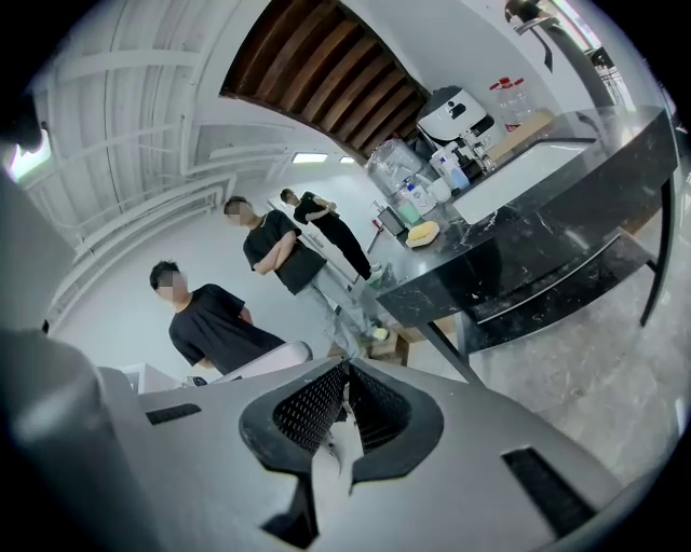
Between pixel <376, 341> and pixel <244, 265>, which is further from where the shot was taken?
(A) pixel <244, 265>
(B) pixel <376, 341>
A

depth of pixel <495, 221>
(A) 0.16 m
(B) 0.11 m
(C) 0.25 m
(D) 0.07 m
C

Camera-to-pixel <268, 143> range?
(A) 0.76 m
(B) 0.35 m
(C) 3.58 m
(D) 1.65 m
D

Looking at this photo, what's the depth of pixel <408, 171>?
(A) 1.30 m
(B) 0.79 m
A

How far is pixel <437, 175> from me, looking through this camera?
(A) 0.27 m
(B) 0.58 m
(C) 1.24 m
C

